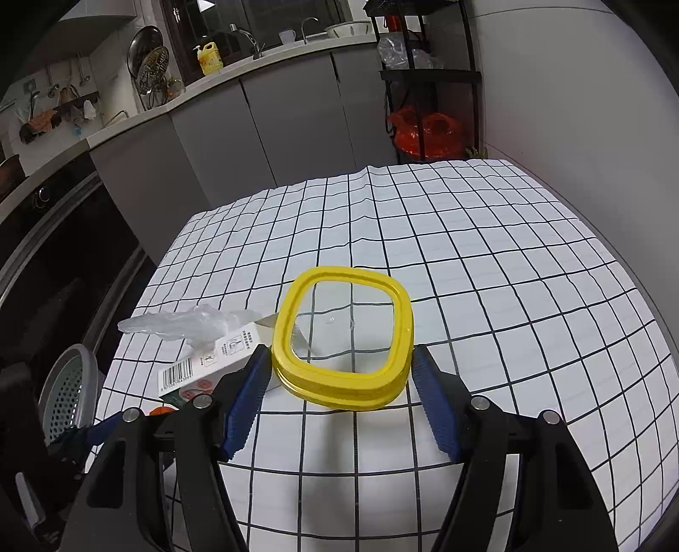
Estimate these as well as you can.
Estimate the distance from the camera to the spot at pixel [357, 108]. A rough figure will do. ~81 centimetres
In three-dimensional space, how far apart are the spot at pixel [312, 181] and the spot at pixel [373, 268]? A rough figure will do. ~27 centimetres
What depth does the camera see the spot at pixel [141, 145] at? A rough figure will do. ~60 centimetres
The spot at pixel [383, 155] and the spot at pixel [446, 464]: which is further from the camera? The spot at pixel [383, 155]
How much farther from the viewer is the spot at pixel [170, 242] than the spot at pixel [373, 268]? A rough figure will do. ~53 centimetres
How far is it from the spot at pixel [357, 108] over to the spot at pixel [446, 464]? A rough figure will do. ~104 centimetres
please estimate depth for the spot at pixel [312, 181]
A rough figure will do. ~45 centimetres
